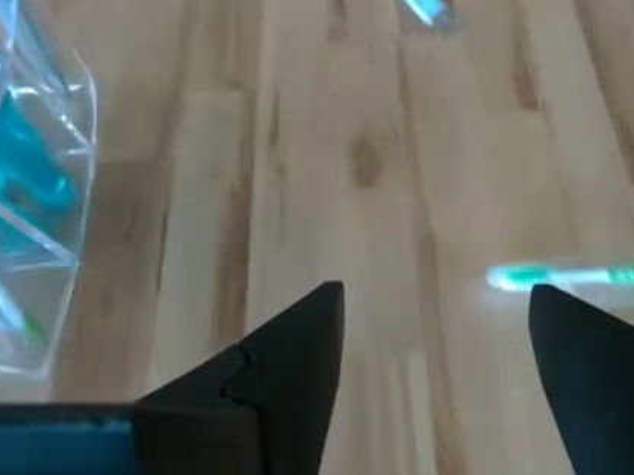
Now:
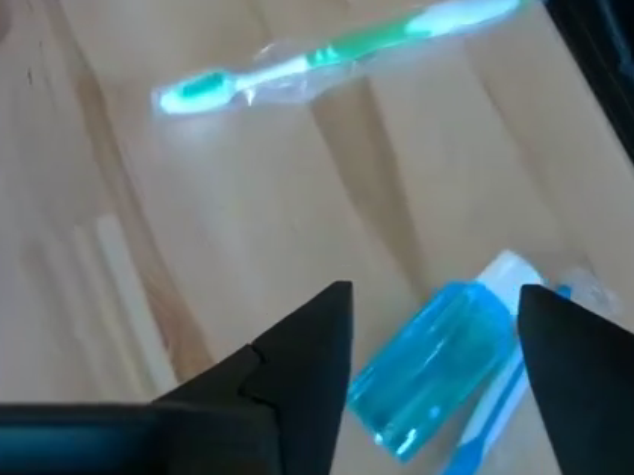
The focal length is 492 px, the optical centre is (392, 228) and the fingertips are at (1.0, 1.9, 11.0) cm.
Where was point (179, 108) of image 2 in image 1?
[504, 284]
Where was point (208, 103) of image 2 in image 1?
[526, 286]
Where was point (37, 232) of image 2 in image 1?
[361, 347]
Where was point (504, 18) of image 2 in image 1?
out of view
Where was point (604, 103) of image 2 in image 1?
out of view
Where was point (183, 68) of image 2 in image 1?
[505, 251]
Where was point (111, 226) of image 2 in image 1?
[419, 360]
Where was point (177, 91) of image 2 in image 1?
[507, 272]
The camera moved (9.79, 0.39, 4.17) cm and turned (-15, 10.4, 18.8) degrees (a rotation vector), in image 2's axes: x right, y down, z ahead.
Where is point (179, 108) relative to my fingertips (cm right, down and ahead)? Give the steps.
Match in image 1: (504, 284)
Lens distortion: small
Without the rotation = (504, 284) rotated by (15, -10.4, -18.8) degrees = (406, 132)
Parallax in x = 406 - 179 = 227 px
Pixels from centre = 406 - 392 = 14 px
Depth = (focal length * move right - pixels from centre * move ahead) / parallax = (492 * 9.79 - 14 * 4.17) / 227 = (4816.68 - 58.38) / 227 = 4758.3 / 227 = 21.0 cm
Right of the camera = (x - centre x) * depth / focal length = (179 - 392) * 21.0 / 492 = -9.1 cm
Down from the camera = (y - centre y) * depth / focal length = (108 - 228) * 21.0 / 492 = -5.1 cm
Offset = (right, down, depth) - fingertips = (-9.1, -5.1, 21.0) - (1.0, 1.9, 11.0) = (-10.1, -7.0, 10.0) cm
Between the fingers? no
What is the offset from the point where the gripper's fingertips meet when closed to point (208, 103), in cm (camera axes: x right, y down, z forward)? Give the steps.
Match in image 1: (526, 286)
Lens distortion: small
Without the rotation = (526, 286) rotated by (15, -10.4, -18.8) degrees = (426, 127)
Parallax in x = 426 - 208 = 218 px
Pixels from centre = 426 - 392 = 34 px
Depth = (focal length * move right - pixels from centre * move ahead) / parallax = (492 * 9.79 - 34 * 4.17) / 218 = (4816.68 - 141.78) / 218 = 4674.9 / 218 = 21.4 cm
Right of the camera = (x - centre x) * depth / focal length = (208 - 392) * 21.4 / 492 = -8.0 cm
Down from the camera = (y - centre y) * depth / focal length = (103 - 228) * 21.4 / 492 = -5.4 cm
Offset = (right, down, depth) - fingertips = (-8.0, -5.4, 21.4) - (1.0, 1.9, 11.0) = (-9.0, -7.3, 10.4) cm
Between the fingers? no
